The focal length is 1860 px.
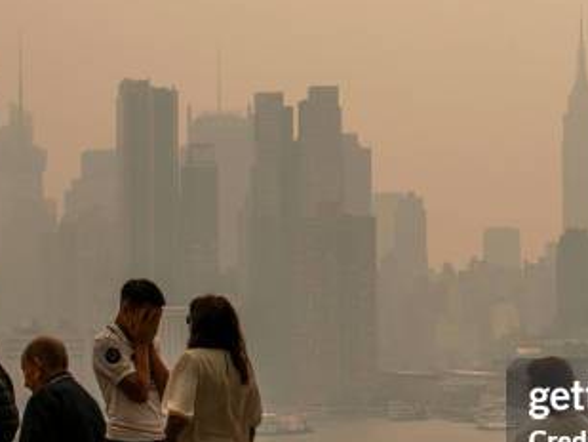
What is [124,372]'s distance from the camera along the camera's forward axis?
8.51m

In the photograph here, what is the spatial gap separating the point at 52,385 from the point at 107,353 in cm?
124

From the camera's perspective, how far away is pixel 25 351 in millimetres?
7419

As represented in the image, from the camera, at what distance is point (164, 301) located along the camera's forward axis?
8611 millimetres

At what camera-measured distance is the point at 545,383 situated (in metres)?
7.21

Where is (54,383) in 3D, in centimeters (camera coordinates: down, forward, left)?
(64, 731, 93)

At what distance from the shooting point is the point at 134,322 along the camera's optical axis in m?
8.51

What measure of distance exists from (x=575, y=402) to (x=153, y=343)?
7.49 ft

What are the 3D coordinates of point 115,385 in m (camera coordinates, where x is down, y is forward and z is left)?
(0.76, 8.57, 0.82)

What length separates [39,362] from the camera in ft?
24.2

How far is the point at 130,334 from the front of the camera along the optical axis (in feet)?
28.0

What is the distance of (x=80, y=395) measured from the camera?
728cm

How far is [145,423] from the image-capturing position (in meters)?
8.55

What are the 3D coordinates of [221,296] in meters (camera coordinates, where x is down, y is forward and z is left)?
(0.34, 8.52, 0.33)
